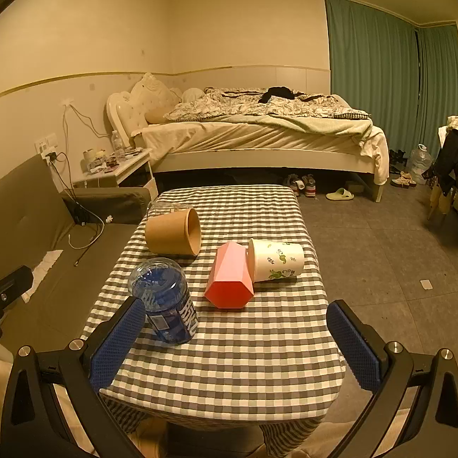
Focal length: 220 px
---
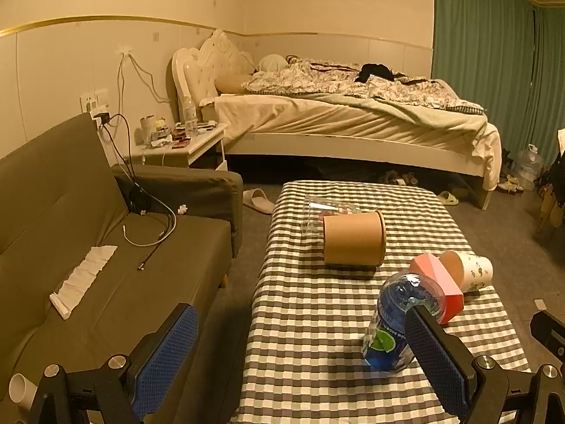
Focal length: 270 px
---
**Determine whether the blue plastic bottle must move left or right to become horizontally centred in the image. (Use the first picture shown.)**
Right

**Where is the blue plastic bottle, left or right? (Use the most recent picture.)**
Right

